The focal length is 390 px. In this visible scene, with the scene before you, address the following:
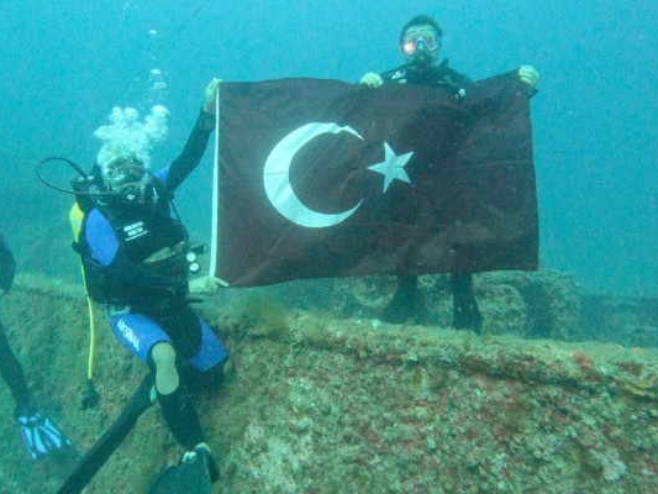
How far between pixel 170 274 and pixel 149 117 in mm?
3514

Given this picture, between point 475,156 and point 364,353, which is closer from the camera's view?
point 364,353

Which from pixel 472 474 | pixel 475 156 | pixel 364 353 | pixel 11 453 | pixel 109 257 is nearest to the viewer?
pixel 472 474

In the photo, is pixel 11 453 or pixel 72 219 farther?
pixel 11 453

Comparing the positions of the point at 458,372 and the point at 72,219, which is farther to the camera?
the point at 72,219

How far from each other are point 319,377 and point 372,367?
425mm

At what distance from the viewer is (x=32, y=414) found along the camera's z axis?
4660mm

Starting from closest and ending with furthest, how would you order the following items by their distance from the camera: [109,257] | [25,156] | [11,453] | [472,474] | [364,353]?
[472,474]
[364,353]
[109,257]
[11,453]
[25,156]

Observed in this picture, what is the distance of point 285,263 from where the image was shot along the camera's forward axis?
11.6 ft

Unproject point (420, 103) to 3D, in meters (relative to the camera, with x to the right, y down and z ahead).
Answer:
(0.89, -1.42, 3.90)

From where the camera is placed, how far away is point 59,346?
5.07 m

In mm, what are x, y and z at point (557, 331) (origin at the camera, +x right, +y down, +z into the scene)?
(3382, 1258, 6016)

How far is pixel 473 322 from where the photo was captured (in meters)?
4.05

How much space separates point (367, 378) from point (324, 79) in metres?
2.93

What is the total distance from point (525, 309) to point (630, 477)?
362 cm

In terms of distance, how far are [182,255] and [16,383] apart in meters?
3.40

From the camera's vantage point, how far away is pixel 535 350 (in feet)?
7.65

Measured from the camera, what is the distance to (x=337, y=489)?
2.55 meters

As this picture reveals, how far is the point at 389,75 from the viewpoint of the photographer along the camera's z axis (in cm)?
420

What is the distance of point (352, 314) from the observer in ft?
19.1

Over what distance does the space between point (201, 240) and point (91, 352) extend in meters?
10.6

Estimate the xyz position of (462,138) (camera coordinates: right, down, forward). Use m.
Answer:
(1.28, -1.04, 3.84)

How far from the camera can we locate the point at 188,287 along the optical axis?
328 centimetres
